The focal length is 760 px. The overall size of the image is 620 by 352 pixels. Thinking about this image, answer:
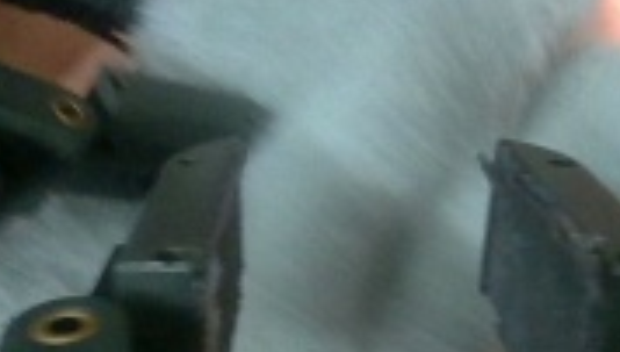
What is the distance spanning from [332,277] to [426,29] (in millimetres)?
48

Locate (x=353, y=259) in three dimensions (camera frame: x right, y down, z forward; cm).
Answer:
(0.7, 1.4, 12.7)

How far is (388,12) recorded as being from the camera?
13.7 centimetres

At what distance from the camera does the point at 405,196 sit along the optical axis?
129 mm

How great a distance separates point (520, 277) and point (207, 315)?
1.56 inches

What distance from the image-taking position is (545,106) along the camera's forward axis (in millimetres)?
133

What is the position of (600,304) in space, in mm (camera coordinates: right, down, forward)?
(28, 12, 73)

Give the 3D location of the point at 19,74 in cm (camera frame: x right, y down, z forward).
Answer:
(-3.6, -1.2, 9.2)

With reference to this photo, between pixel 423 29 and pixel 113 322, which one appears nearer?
pixel 113 322

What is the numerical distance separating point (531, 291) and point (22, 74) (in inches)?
2.61

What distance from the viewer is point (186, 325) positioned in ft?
0.23

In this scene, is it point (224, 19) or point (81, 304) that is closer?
point (81, 304)

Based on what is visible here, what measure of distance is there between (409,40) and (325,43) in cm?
1.5

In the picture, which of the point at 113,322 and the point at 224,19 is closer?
the point at 113,322

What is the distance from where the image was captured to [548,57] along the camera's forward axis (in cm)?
13.7

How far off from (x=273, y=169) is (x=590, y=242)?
2.38 inches

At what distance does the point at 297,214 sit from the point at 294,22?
37 mm

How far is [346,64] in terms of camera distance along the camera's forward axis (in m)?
0.13

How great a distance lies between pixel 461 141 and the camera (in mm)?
130

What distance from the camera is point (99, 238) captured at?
130 millimetres

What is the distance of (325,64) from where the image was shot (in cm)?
13.5
